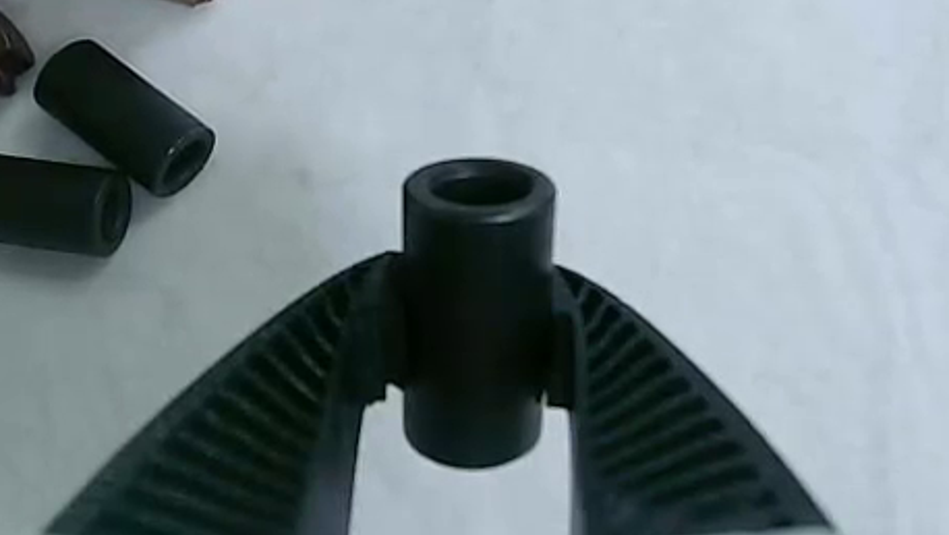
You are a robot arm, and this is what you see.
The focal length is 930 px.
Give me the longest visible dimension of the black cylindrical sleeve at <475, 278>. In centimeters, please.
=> 4.2 cm
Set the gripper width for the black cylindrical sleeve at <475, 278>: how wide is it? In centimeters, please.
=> 1.9 cm
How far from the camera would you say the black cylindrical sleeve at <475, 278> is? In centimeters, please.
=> 11.8 cm
